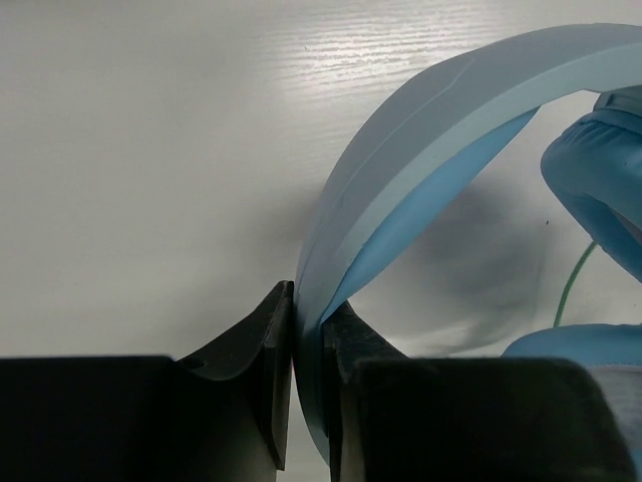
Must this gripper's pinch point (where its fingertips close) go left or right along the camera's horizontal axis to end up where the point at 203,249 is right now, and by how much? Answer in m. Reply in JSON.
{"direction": "left", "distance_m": 0.067}

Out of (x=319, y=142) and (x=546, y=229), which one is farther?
(x=546, y=229)

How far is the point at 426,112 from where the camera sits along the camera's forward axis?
0.10 meters

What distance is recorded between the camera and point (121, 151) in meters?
0.22

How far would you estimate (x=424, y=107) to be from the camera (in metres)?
0.10

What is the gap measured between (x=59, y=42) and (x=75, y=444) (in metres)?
0.25

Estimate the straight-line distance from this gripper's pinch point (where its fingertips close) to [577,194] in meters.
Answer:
0.11

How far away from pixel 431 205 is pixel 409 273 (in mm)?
148

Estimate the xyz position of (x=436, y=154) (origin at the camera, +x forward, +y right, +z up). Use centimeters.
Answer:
(9.1, 2.6, 2.2)

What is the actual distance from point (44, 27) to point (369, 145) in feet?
0.69

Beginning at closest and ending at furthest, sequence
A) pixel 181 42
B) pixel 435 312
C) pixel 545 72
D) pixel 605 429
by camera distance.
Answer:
pixel 605 429 < pixel 545 72 < pixel 181 42 < pixel 435 312

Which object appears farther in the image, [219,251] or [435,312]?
[435,312]

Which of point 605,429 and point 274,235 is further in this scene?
point 274,235

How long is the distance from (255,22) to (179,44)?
0.04 meters

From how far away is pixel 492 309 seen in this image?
26.8 cm

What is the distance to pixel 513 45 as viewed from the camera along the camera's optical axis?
0.334 ft

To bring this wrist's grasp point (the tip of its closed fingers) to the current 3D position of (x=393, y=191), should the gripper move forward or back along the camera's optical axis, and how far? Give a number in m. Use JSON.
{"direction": "back", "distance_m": 0.055}

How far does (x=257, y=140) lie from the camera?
0.23m

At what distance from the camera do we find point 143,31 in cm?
21.4

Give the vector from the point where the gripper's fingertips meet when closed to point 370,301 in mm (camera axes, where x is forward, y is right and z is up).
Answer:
(106, 36, -20)

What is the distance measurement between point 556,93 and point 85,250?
9.50 inches

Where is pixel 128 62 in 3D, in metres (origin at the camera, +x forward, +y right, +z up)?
(0.216, -0.108, 0.102)

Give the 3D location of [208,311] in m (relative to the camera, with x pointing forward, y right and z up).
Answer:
(0.243, -0.072, -0.040)

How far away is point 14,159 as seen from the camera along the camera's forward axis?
0.22 meters

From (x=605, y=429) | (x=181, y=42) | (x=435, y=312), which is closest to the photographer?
(x=605, y=429)

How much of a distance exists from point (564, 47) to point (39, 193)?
254 millimetres

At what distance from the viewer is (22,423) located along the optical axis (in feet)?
0.10
